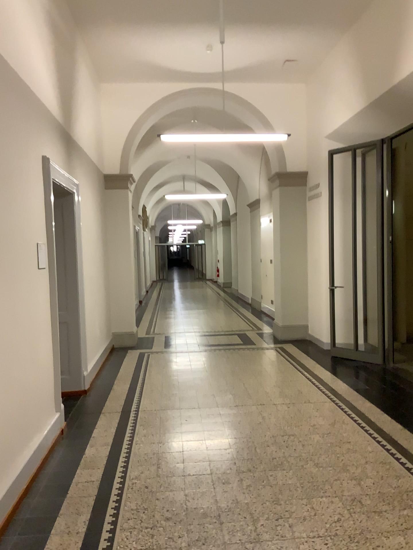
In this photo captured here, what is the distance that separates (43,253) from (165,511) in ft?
6.87

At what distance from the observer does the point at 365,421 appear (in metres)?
4.18

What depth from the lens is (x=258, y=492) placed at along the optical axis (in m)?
3.04

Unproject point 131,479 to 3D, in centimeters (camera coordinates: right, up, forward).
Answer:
(-53, -150, 324)

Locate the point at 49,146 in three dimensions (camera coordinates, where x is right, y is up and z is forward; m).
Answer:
(-1.41, 1.11, 4.12)

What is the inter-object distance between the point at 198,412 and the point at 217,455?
942mm

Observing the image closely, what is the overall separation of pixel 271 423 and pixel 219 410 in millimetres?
586

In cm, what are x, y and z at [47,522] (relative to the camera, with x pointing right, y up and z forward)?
(-96, -153, 275)

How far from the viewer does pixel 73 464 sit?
346cm

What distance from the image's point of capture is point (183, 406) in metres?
4.69

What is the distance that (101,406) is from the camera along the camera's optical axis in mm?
4766

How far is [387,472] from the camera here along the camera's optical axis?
3254mm

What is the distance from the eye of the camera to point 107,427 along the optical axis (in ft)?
13.7

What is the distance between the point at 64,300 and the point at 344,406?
3021mm

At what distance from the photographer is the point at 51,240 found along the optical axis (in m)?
3.90

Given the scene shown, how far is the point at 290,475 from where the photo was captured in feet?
10.7
